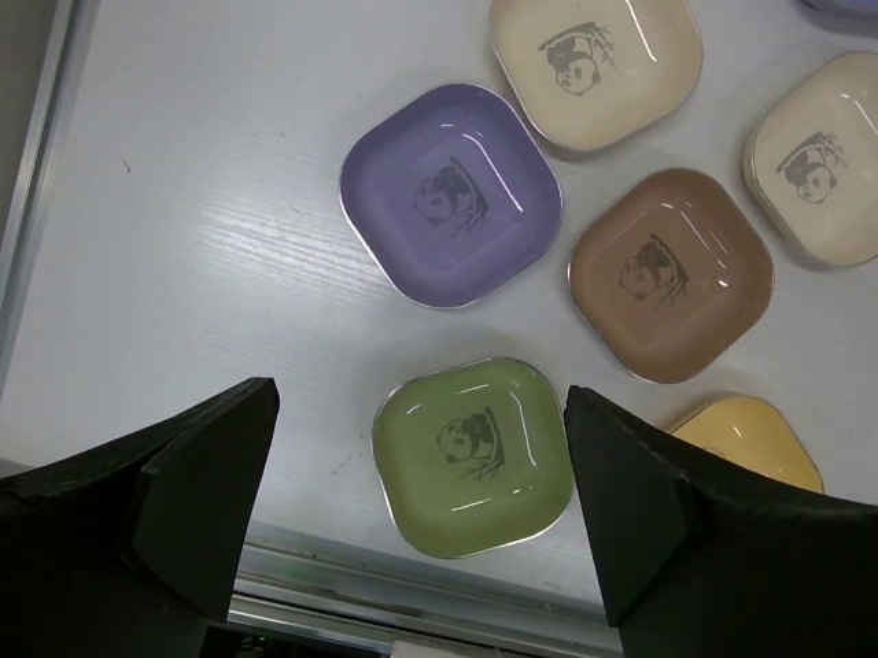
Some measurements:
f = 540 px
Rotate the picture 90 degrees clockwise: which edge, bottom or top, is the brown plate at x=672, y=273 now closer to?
bottom
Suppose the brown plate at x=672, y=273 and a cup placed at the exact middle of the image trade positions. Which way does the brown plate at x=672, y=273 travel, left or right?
left
